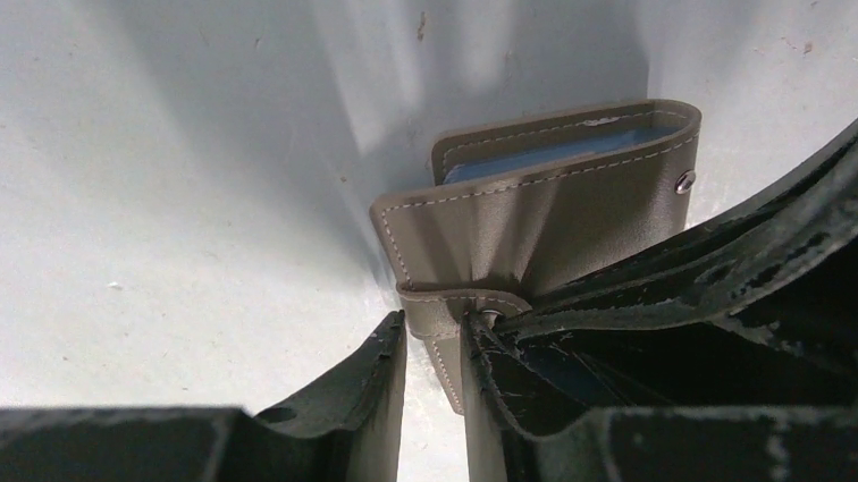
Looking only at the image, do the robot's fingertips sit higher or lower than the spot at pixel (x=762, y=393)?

Higher

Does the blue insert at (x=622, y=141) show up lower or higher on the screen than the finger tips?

Higher

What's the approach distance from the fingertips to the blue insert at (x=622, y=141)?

2.6 cm

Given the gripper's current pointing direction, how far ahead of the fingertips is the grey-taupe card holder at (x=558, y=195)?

1.2 cm

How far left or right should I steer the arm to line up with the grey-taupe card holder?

Right: 3.3 cm

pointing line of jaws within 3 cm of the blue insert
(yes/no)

No

